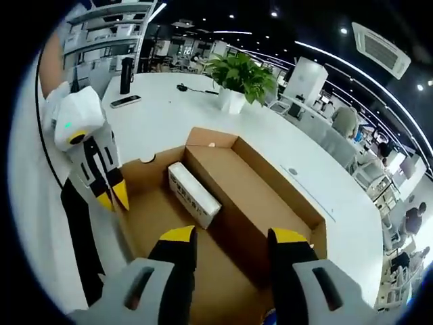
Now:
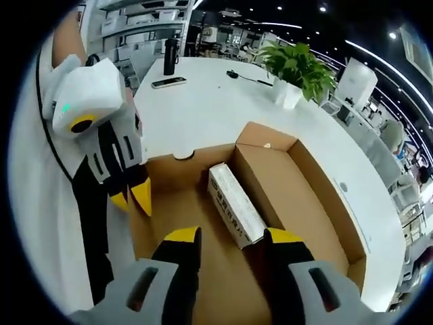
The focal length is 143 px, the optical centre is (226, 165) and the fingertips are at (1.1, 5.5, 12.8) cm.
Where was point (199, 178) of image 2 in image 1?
[162, 176]
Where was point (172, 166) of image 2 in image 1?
[140, 169]
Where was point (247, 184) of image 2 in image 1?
[200, 177]
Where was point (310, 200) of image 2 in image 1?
[260, 185]
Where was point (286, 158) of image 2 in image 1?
[231, 153]
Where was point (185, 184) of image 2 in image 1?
[151, 183]
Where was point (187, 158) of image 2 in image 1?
[151, 160]
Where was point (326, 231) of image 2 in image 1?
[280, 208]
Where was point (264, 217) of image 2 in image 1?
[219, 201]
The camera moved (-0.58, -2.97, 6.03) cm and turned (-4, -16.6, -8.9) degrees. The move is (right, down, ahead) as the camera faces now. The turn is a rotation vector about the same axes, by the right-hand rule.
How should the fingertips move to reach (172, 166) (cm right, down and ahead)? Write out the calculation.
Same point in image 1: (140, 169)
Lens distortion: too large to triangulate
Depth ≈ 18.5 cm
Right of the camera ≈ -7.4 cm
Down from the camera ≈ 0.1 cm
From the fingertips = (right, down, depth) - fingertips = (-7.4, 0.1, 18.5) - (1.1, 5.5, 12.8) = (-8.5, -5.4, 5.7) cm
Is that point where the fingertips would close? no
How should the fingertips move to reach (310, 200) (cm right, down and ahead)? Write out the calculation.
Same point in image 1: (260, 185)
Lens distortion: too large to triangulate
Depth ≈ 21.4 cm
Right of the camera ≈ 14.7 cm
Down from the camera ≈ 6.1 cm
From the fingertips = (right, down, depth) - fingertips = (14.7, 6.1, 21.4) - (1.1, 5.5, 12.8) = (13.6, 0.6, 8.6) cm
Is that point where the fingertips would close? no
